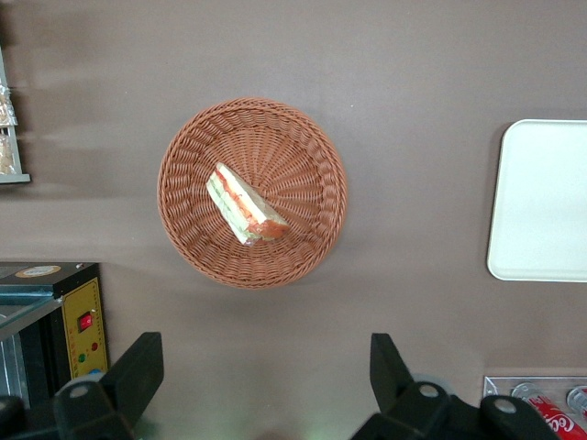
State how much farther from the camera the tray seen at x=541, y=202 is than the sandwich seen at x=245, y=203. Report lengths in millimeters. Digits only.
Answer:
82
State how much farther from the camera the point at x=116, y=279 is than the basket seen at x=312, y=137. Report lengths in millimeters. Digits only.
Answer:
101
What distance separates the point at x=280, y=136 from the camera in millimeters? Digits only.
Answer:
568
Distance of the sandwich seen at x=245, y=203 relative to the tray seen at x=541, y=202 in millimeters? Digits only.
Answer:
483
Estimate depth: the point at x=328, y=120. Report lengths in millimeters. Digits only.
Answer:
574
